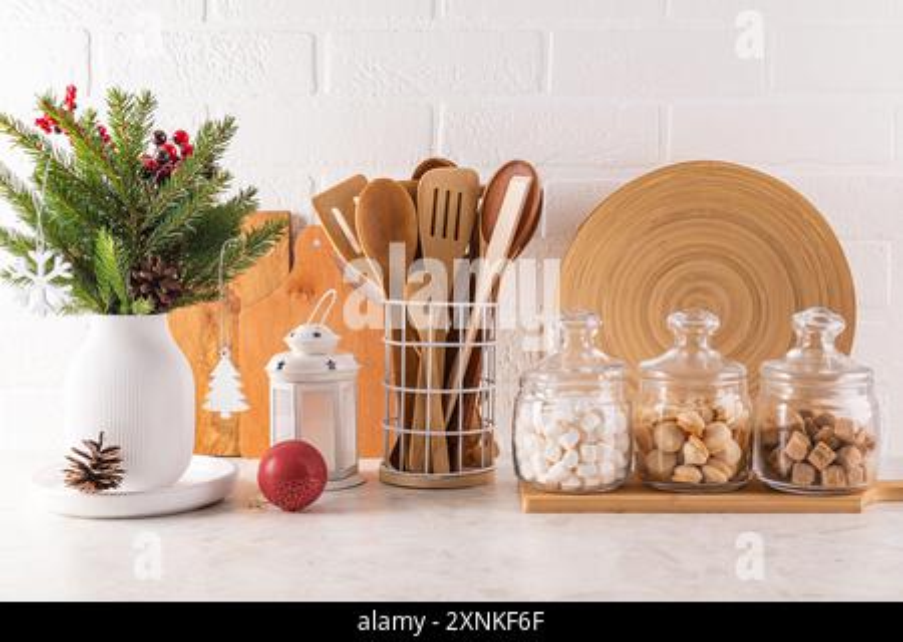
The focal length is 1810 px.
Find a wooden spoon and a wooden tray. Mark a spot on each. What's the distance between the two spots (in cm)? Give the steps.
Wooden spoon: pixel (512, 253), depth ≈ 182.2 cm
Wooden tray: pixel (707, 261), depth ≈ 193.6 cm
Gap in the image plane ≈ 21.2 cm
Depth gap = 193.6 − 182.2 = 11.4 cm
Total distance = √(gap in the image plane² + depth gap²) = √(21.2² + 11.4²) = 24.1 cm
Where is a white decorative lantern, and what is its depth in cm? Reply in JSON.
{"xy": [318, 398], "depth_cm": 182.0}
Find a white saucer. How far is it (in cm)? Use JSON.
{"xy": [141, 502], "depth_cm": 169.8}
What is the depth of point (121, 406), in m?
1.69
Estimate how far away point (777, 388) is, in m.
1.76
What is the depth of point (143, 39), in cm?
199.5
